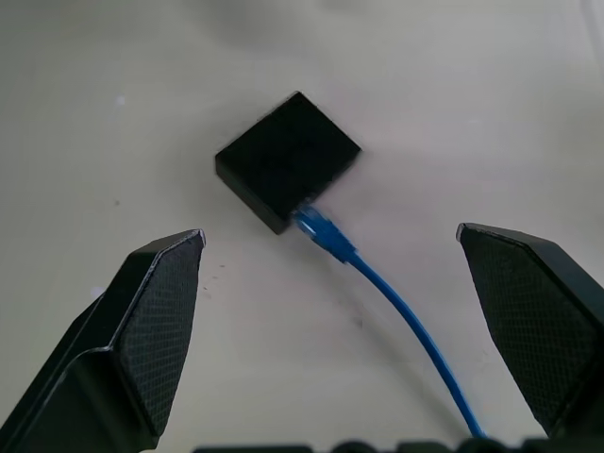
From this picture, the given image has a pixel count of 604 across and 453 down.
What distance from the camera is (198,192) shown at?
0.598 ft

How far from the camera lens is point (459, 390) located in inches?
6.25

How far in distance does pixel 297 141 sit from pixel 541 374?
0.141m

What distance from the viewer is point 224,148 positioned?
17.6 cm

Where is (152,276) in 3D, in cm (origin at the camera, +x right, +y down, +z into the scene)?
(-2.8, 1.0, 7.1)

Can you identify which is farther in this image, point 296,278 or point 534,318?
point 296,278

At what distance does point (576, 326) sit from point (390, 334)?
11.2cm

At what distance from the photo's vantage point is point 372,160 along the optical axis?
0.201 m

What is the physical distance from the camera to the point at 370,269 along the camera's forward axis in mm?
174

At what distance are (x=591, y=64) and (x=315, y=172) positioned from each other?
0.717ft

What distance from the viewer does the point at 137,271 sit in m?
0.072

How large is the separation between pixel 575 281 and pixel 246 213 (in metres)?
0.139

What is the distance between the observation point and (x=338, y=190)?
19.2cm

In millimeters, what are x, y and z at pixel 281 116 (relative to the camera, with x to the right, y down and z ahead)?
(-8, -55, 186)

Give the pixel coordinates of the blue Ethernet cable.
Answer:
[406, 313]

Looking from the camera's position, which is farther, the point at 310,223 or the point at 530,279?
the point at 310,223

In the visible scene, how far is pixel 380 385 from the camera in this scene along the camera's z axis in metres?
0.161
